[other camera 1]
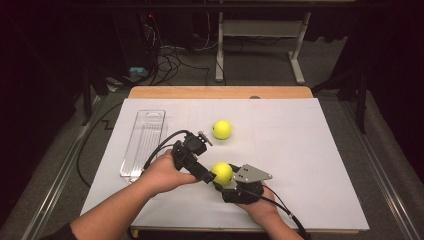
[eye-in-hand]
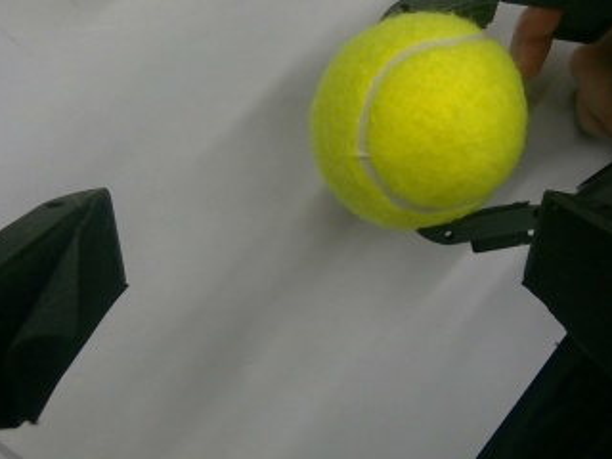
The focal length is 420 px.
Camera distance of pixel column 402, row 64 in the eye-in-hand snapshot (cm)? 11.0
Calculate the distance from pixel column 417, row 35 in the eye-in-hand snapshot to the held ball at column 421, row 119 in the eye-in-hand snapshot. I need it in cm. 2.4
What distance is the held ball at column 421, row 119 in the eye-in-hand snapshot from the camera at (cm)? 10.8
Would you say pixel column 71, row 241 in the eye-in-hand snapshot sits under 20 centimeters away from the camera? yes
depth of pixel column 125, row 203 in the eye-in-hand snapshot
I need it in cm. 18.4
